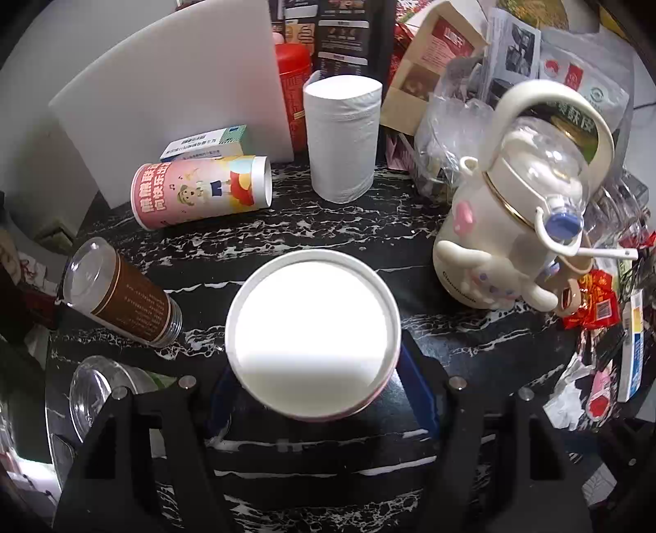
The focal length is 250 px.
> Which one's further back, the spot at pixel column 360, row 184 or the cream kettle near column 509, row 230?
the spot at pixel column 360, row 184
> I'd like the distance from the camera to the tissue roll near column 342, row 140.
22.0 cm
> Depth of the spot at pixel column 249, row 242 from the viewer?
27.6 cm
